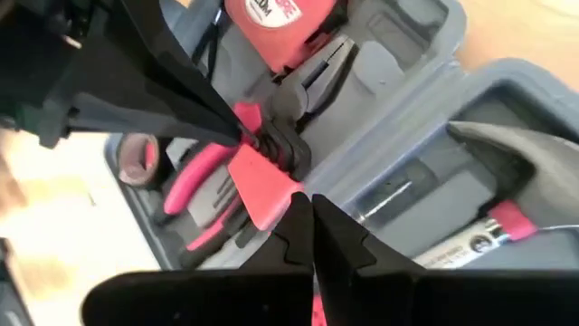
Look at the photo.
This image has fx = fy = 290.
- Which is farther out, the spot at (247, 60) or the hammer located at (550, 174)?
- the spot at (247, 60)
- Need depth of the spot at (32, 189) from the camera.
- 31.3 centimeters
- Quick one: depth of the spot at (287, 33)?
- 14.5 centimeters
- Find the distance between the spot at (365, 75) and the camera.
- 14.1 centimeters
- Camera distance of the spot at (85, 187)?
- 26.5 centimeters
- I need to know which is nearer the camera, the spot at (238, 91) or the spot at (44, 179).
- the spot at (238, 91)
- Length of the straight line joining the spot at (287, 33) and the hammer located at (550, 174)?
- 12.3 centimeters
